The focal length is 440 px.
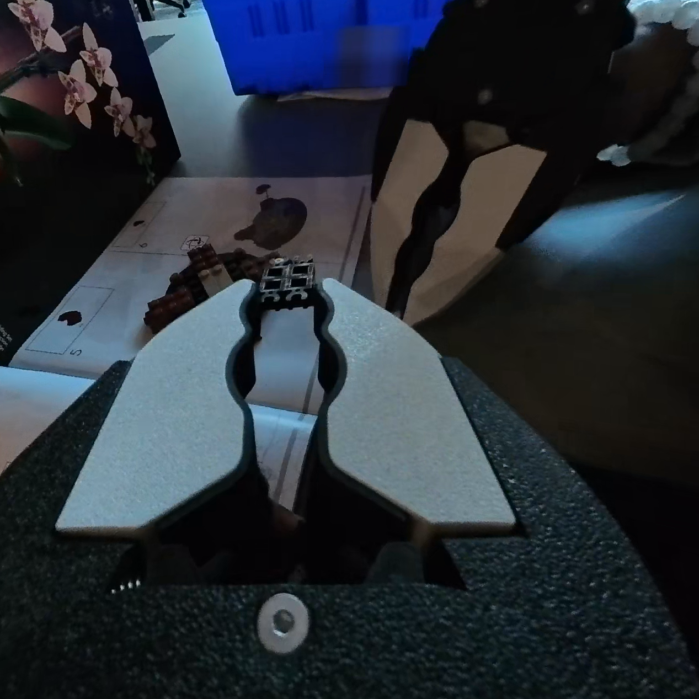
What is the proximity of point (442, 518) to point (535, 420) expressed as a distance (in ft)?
0.461

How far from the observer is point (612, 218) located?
274mm

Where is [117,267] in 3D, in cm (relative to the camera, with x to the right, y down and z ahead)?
(-15.2, -5.4, 26.8)

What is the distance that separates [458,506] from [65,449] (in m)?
0.064

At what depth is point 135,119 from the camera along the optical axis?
29.0 cm

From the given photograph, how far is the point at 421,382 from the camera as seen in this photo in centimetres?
9.2

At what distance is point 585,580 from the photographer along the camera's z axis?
2.54 inches

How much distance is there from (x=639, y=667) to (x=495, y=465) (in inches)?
1.08

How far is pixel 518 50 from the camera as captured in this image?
18.3cm

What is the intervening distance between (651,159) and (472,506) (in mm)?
303

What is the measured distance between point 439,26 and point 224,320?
17.8 centimetres

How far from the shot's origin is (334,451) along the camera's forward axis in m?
0.076

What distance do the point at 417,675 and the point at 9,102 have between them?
280 millimetres

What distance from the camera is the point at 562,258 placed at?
0.255 meters

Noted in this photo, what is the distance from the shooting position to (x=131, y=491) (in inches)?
2.60

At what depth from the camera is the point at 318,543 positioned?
0.165 m

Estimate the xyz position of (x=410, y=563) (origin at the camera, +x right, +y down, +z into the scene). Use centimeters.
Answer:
(0.7, 2.8, 6.2)

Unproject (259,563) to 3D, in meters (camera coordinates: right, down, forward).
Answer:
(-0.033, 0.074, 0.159)
